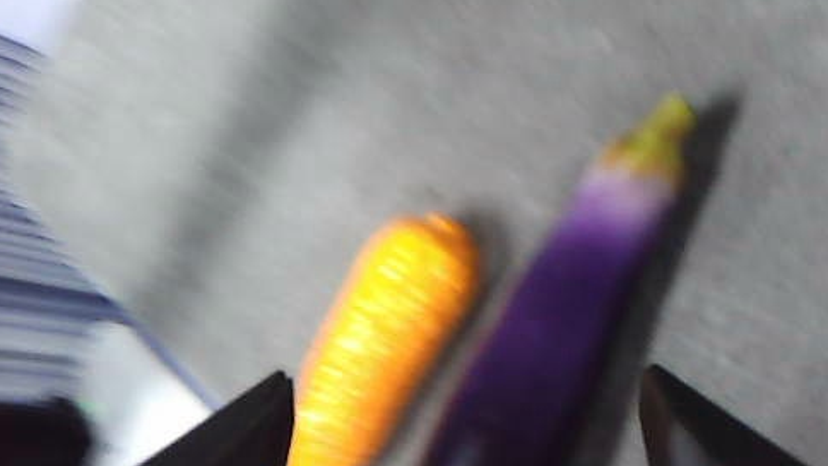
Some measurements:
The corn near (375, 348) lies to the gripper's left.
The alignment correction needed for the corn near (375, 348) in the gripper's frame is 37 mm to the left and 96 mm down.
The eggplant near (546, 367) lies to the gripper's right.
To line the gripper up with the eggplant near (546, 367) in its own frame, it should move 26 mm to the right and 70 mm down.
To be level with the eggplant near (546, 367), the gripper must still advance 116 mm.
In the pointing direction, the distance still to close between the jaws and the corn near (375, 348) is 170 mm.
